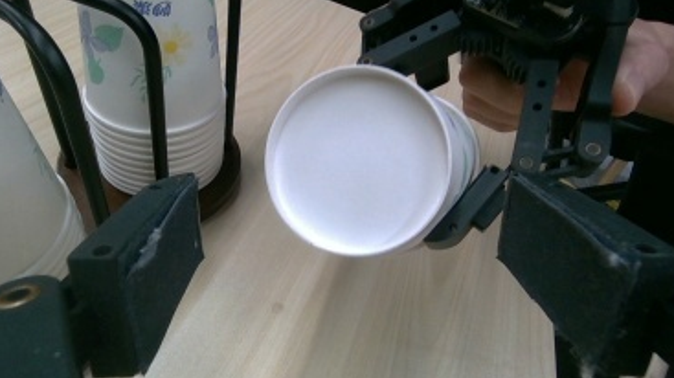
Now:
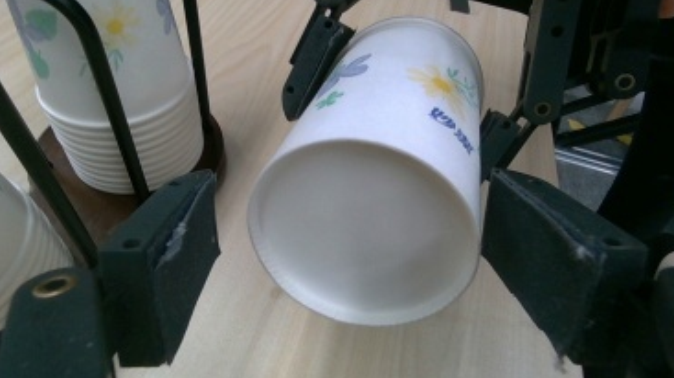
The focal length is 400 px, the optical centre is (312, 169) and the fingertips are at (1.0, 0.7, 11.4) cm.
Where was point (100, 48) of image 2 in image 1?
[159, 65]
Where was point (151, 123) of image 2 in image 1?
[185, 135]
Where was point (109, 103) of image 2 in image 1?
[154, 113]
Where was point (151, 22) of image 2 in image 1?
[200, 46]
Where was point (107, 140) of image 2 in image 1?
[144, 146]
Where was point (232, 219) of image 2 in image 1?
[242, 233]
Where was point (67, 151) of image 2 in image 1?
[101, 151]
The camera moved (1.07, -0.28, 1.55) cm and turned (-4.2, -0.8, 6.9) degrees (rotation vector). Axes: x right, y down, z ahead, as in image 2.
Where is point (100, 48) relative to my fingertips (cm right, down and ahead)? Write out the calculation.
In image 1: (159, 65)
Lens distortion: small
Without the rotation = (159, 65) rotated by (4.2, 0.8, -6.9) degrees = (149, 53)
Parallax in x = 149 − 100 = 49 px
Pixels from centre = 149 − 312 = -163 px
Depth = (focal length × move right − pixels from centre × move ahead) / parallax = (400 × 1.07 − (-163) × 1.55) / 49 = (428 − (-252.65)) / 49 = 680.65 / 49 = 13.9 cm
Right of the camera = (x − centre x) × depth / focal length = (100 − 312) × 13.9 / 400 = -7.4 cm
Down from the camera = (y − centre y) × depth / focal length = (48 − 169) × 13.9 / 400 = -4.2 cm
Offset = (right, down, depth) − fingertips = (-7.4, -4.2, 13.9) − (1.0, 0.7, 11.4) = (-8.4, -4.9, 2.5) cm
Between the fingers? no
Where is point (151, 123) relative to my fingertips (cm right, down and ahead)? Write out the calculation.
In image 1: (185, 135)
Lens distortion: small
Without the rotation = (185, 135) rotated by (4.2, 0.8, -6.9) degrees = (185, 121)
Parallax in x = 185 − 151 = 34 px
Pixels from centre = 185 − 312 = -127 px
Depth = (focal length × move right − pixels from centre × move ahead) / parallax = (400 × 1.07 − (-127) × 1.55) / 34 = (428 − (-196.85)) / 34 = 624.85 / 34 = 18.4 cm
Right of the camera = (x − centre x) × depth / focal length = (151 − 312) × 18.4 / 400 = -7.4 cm
Down from the camera = (y − centre y) × depth / focal length = (123 − 169) × 18.4 / 400 = -2.1 cm
Offset = (right, down, depth) − fingertips = (-7.4, -2.1, 18.4) − (1.0, 0.7, 11.4) = (-8.4, -2.8, 7.0) cm
Between the fingers? no
